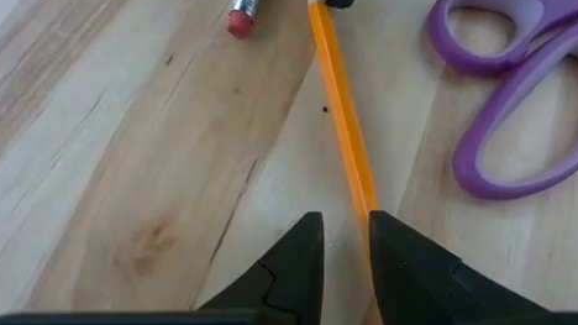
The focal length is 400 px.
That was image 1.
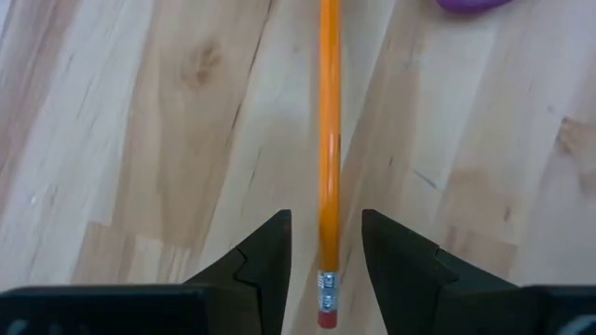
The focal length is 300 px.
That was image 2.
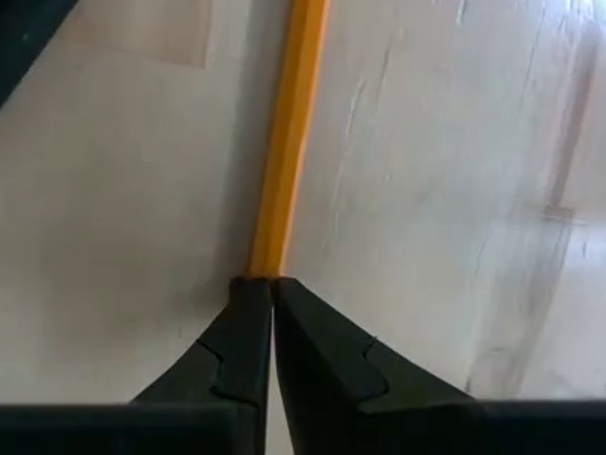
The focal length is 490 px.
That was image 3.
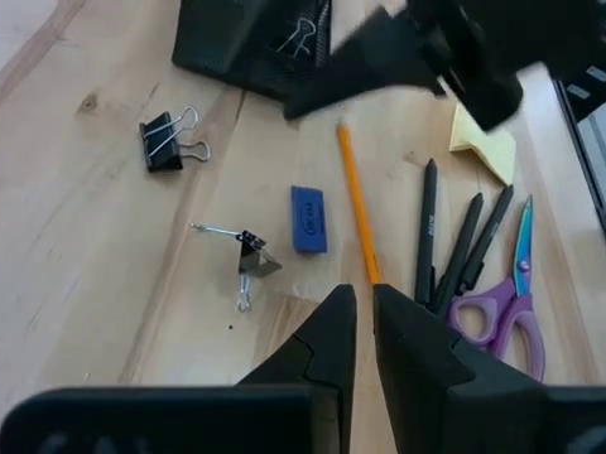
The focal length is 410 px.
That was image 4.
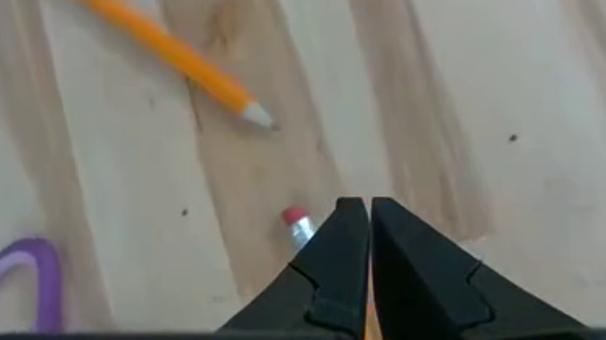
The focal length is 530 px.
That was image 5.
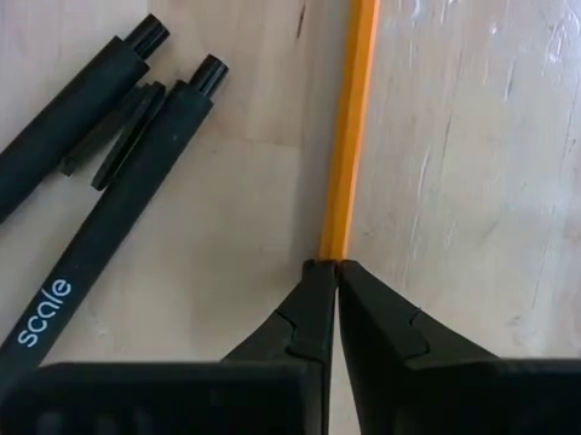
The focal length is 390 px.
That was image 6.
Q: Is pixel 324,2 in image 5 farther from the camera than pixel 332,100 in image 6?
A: yes
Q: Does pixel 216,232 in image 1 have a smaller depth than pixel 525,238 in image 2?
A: yes
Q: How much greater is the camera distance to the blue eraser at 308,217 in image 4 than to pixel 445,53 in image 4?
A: approx. 7.8 centimetres
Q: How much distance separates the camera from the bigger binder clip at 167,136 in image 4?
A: approx. 24.8 centimetres
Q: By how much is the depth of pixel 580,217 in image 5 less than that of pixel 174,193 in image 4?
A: 7.7 centimetres
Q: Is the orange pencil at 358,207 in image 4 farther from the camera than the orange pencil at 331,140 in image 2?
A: yes
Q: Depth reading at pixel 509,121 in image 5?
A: approx. 17.3 centimetres
